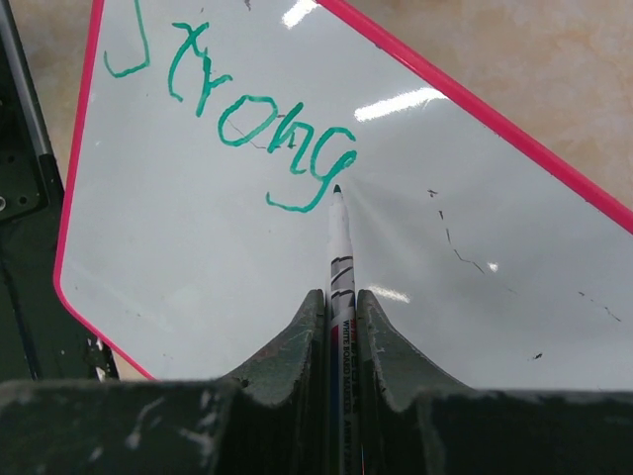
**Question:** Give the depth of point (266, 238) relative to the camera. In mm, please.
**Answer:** The camera is 225 millimetres from point (266, 238).

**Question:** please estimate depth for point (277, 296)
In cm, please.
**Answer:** Depth: 23.5 centimetres.

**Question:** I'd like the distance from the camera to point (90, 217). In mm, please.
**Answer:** Maybe 289 millimetres.

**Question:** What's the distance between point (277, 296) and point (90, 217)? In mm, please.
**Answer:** approx 142 millimetres

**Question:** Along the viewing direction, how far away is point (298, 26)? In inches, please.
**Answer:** Its depth is about 6.9 inches.

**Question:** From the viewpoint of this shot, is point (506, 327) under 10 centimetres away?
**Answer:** no

